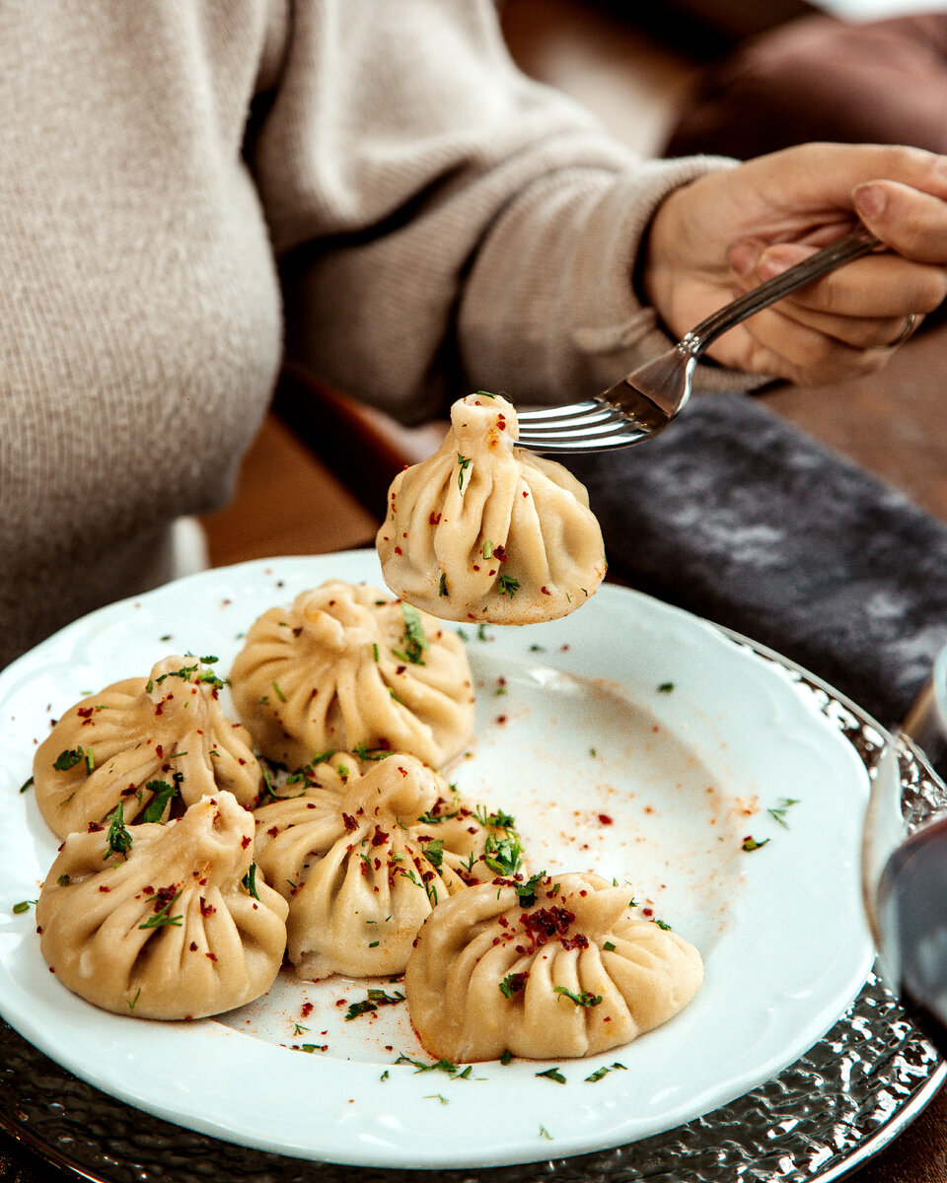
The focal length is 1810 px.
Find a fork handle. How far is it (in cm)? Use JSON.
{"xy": [776, 290], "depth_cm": 58.5}
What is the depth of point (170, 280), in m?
0.675
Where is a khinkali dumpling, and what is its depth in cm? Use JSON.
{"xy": [545, 971], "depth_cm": 50.7}
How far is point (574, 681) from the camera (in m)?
0.639
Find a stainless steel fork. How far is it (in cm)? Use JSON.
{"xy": [670, 371], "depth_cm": 58.9}
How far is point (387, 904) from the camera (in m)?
0.534
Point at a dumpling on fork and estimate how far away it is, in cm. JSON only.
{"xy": [489, 525], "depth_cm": 54.4}
